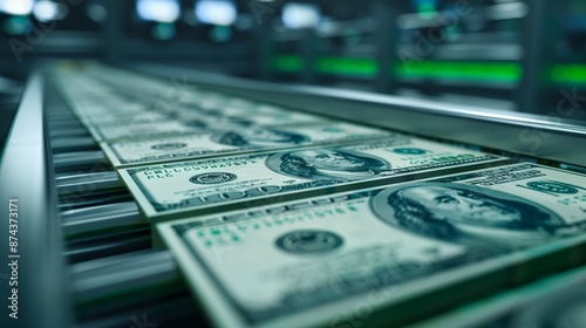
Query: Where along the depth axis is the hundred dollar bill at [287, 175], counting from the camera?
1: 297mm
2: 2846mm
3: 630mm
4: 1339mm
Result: 1
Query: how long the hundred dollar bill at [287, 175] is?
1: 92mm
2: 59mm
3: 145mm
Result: 3
